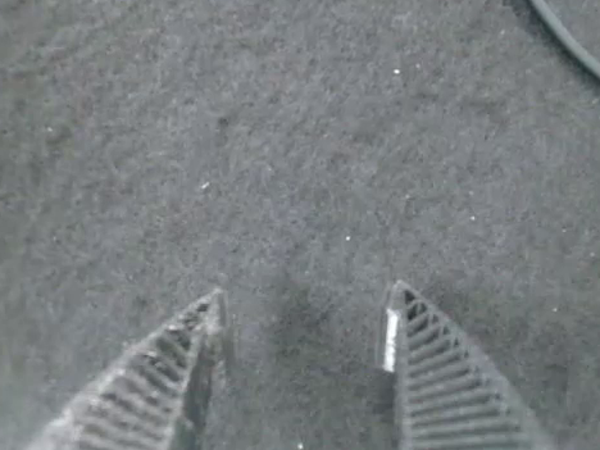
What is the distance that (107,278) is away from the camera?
13.7 centimetres

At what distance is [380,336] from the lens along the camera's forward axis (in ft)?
0.456

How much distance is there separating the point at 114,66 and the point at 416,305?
89mm

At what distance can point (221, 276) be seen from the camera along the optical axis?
138 mm

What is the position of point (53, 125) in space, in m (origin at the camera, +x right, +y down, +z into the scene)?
(-0.059, -0.024, 0.137)

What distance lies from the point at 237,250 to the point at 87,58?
5.8 cm

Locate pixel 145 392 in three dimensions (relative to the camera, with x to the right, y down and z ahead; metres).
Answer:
(-0.026, 0.028, 0.096)

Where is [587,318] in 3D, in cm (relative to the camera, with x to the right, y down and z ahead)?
(6.8, 2.2, 14.1)

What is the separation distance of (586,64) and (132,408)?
0.126 metres

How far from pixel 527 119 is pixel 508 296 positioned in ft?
0.139

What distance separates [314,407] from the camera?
13.8cm

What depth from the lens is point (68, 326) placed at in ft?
0.447

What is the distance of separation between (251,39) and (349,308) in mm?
68

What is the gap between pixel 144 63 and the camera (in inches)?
5.44

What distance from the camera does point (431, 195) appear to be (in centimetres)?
14.0

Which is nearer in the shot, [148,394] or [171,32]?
[148,394]

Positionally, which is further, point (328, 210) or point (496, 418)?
point (328, 210)

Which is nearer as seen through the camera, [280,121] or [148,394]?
[148,394]

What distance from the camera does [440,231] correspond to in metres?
0.140

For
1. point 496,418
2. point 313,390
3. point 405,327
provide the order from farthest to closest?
point 313,390, point 405,327, point 496,418

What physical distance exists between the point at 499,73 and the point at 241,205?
2.72 inches

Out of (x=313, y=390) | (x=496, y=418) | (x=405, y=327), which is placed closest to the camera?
(x=496, y=418)

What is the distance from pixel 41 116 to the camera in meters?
0.137
